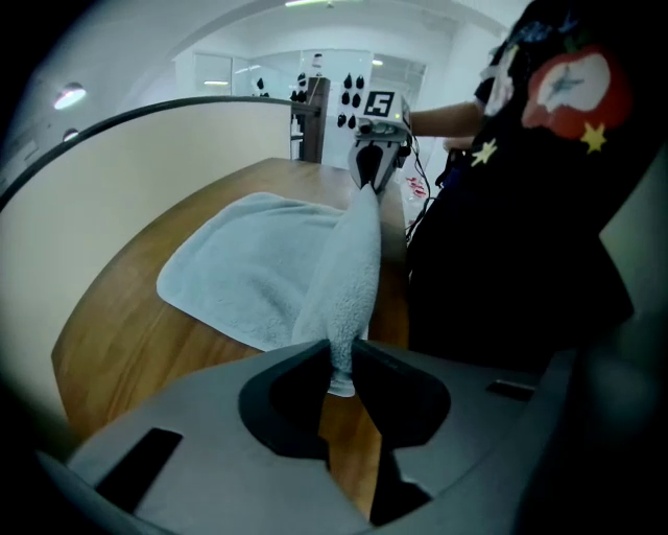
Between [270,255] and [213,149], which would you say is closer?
[270,255]

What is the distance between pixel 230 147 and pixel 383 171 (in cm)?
52.9

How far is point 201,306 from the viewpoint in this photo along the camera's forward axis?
16.0 cm

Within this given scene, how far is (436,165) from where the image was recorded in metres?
1.604

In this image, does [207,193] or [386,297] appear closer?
[386,297]

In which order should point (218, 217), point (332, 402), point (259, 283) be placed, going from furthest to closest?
point (218, 217), point (259, 283), point (332, 402)

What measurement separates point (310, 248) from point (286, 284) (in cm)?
7.7

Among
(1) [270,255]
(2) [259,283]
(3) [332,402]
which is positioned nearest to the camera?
(3) [332,402]

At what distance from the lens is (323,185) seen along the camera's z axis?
1.444 ft

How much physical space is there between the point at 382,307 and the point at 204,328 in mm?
228

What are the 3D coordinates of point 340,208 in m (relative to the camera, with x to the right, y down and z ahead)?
(0.009, -0.136, 0.359)

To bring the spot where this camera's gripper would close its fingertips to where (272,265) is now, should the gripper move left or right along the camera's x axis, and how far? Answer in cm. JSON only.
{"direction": "left", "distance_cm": 10.0}

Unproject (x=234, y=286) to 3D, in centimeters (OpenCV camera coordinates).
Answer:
(-13.6, 2.8, 18.6)

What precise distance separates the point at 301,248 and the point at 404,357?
8.43 inches

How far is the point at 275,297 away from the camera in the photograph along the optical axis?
0.186 metres

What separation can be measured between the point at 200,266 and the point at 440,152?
2.447 meters

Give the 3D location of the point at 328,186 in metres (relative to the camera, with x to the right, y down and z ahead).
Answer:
(-0.026, -0.237, 0.440)

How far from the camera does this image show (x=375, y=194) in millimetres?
254

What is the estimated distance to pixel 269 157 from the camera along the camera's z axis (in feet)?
2.020

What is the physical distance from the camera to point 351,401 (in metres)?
0.127

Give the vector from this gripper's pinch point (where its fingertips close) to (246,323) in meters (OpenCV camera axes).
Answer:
(-0.111, 0.013, 0.050)

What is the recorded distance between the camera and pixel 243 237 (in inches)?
9.69

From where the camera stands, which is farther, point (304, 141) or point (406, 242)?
point (304, 141)

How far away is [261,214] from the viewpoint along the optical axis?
29.4 centimetres

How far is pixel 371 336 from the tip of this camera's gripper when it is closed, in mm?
79

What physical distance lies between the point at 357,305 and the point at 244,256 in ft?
0.635

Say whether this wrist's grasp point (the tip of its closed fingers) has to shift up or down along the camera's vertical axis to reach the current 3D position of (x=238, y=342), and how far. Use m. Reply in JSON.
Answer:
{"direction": "down", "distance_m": 0.032}
